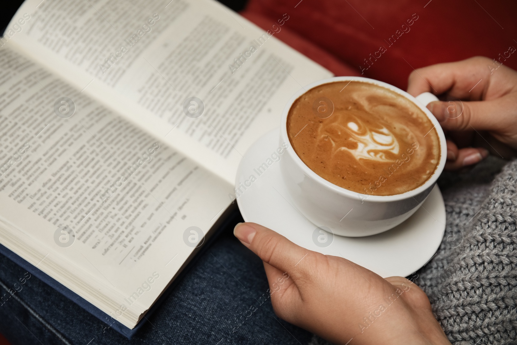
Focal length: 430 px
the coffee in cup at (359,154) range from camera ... 0.289 m
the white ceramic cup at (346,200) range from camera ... 0.265 m
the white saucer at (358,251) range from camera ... 0.311 m
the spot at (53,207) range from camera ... 0.329 m
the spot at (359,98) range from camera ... 0.317 m
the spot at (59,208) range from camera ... 0.330 m
